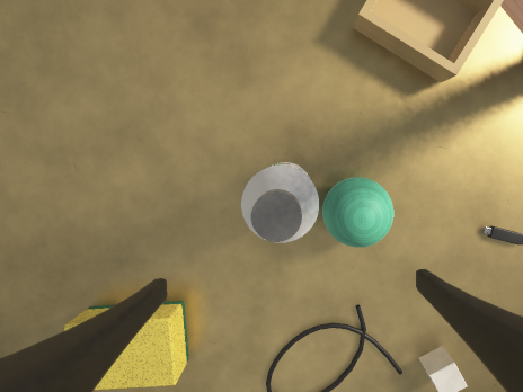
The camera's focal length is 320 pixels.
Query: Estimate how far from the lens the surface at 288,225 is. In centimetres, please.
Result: 18.9 centimetres
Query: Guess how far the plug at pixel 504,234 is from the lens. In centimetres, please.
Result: 31.1 centimetres
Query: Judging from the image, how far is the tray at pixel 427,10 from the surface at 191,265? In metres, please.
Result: 0.362 metres
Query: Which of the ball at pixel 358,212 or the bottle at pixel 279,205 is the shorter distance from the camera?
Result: The bottle
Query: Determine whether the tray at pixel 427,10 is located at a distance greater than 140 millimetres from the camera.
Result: Yep
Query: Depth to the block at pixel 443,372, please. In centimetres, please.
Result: 31.6 centimetres
